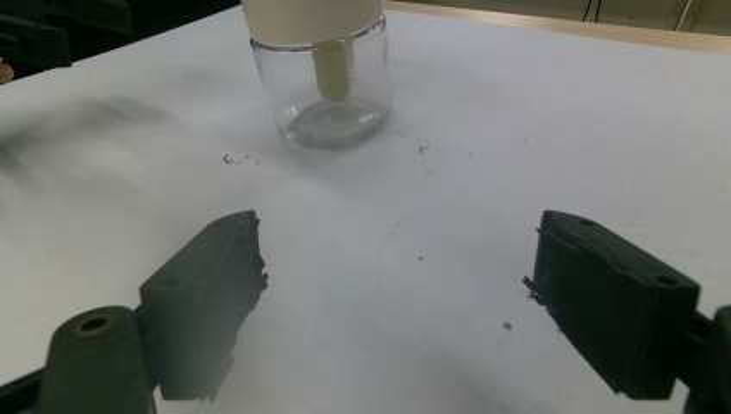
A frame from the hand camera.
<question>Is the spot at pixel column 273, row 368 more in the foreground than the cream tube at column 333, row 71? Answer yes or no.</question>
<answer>yes</answer>
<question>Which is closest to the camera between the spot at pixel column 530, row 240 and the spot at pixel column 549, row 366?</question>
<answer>spot at pixel column 549, row 366</answer>
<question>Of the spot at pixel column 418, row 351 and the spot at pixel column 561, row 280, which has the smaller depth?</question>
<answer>spot at pixel column 561, row 280</answer>
